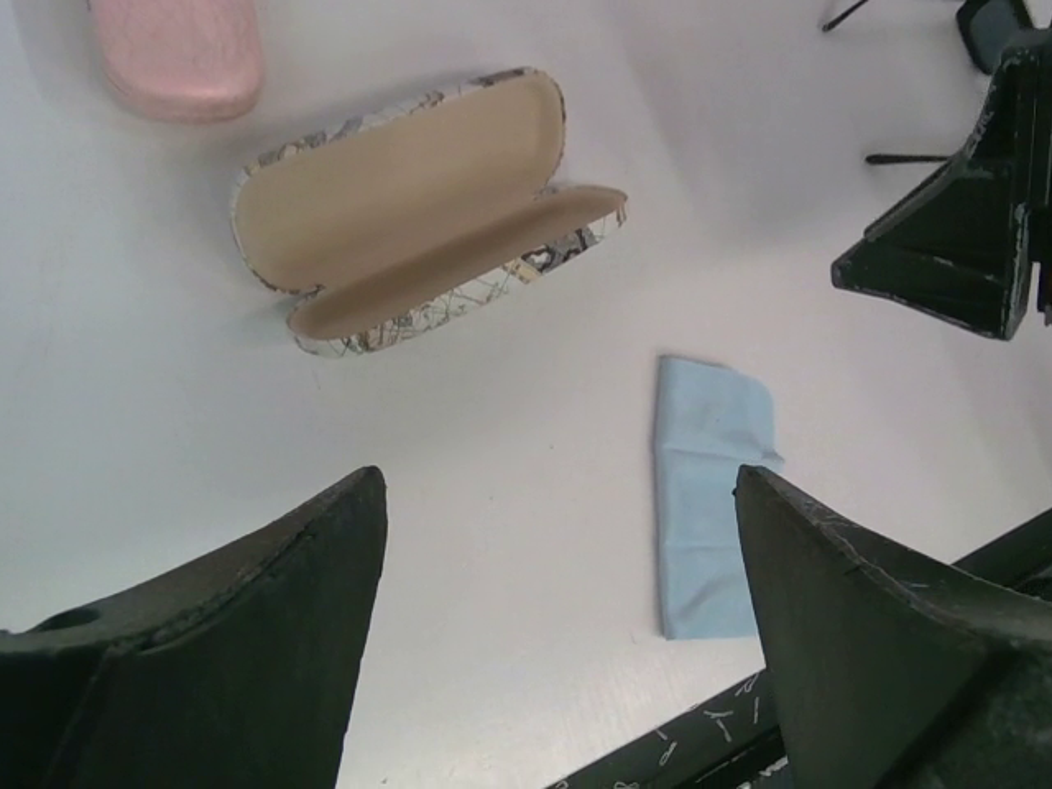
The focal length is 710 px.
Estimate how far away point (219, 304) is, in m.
0.289
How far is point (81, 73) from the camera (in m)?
0.289
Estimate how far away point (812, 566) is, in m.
0.102
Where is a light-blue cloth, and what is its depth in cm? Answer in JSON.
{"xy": [712, 436], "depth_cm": 36.3}
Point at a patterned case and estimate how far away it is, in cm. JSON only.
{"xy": [523, 270], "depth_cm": 28.8}
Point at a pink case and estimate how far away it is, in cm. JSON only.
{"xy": [179, 45], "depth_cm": 27.5}
